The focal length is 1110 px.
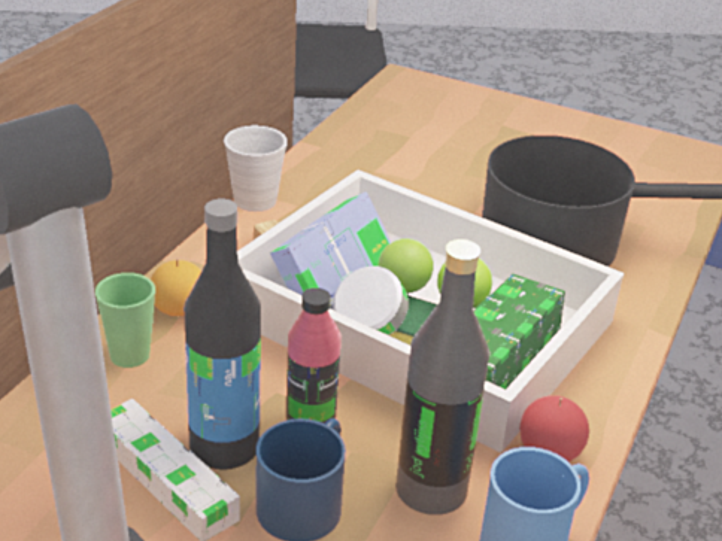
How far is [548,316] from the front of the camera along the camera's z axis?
132.2 cm

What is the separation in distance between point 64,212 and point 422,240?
864mm

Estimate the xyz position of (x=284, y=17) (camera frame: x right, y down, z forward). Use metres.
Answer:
(-0.142, -0.468, 2.044)

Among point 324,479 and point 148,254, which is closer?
point 324,479

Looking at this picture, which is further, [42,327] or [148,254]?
[148,254]

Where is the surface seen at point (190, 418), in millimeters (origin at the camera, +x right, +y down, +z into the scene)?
(-177, 153, 1155)

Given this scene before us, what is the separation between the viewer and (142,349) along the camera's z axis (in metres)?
1.286

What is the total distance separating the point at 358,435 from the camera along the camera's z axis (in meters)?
1.225

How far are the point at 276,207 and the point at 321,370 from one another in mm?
494

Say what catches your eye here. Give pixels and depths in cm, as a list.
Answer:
- can (372, 300): 130.3 cm
- mug (522, 532): 102.8 cm
- cup (255, 170): 154.1 cm
- bottle (443, 394): 104.4 cm

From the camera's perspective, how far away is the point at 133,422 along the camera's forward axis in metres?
1.171

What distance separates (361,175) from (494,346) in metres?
0.396

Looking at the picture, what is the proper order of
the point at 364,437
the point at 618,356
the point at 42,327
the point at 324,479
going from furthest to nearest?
the point at 618,356 > the point at 364,437 > the point at 324,479 > the point at 42,327

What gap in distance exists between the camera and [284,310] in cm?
131.6

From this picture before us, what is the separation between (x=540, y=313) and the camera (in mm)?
1306

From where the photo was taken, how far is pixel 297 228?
145.1 cm

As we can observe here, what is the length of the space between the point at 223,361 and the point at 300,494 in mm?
149

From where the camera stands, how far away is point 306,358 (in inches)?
45.19
